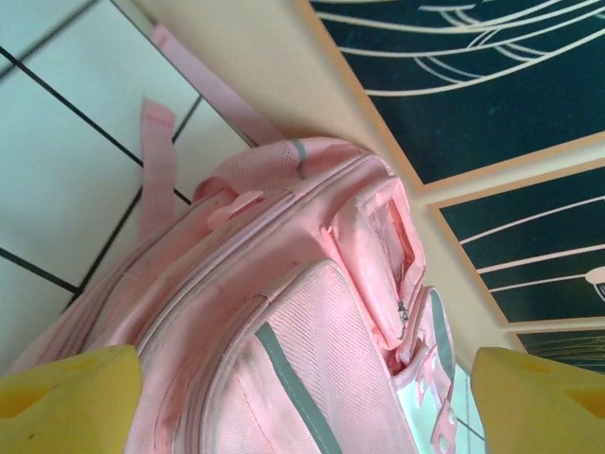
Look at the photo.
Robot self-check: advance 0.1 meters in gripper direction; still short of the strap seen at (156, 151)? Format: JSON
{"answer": true}
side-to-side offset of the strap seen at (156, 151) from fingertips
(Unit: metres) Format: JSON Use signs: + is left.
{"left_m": 0.112}
